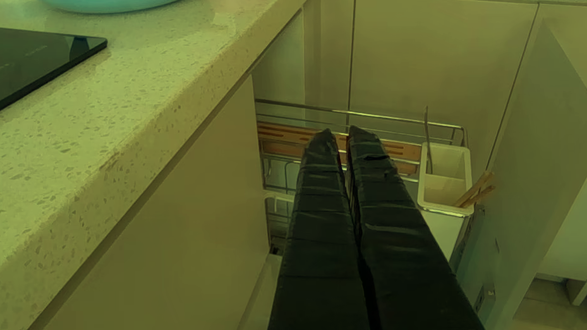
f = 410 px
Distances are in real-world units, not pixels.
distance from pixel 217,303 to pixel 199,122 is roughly 10 inches
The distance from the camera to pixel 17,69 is 12 inches.
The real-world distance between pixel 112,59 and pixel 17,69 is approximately 3 inches.
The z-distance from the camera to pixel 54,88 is 12 inches.
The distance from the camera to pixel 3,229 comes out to 8 inches.
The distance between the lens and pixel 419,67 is 31 inches.
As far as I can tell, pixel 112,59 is 13 inches from the camera.
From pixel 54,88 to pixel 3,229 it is 6 inches.
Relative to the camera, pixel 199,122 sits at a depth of 13 inches.
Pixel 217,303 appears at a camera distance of 19 inches.
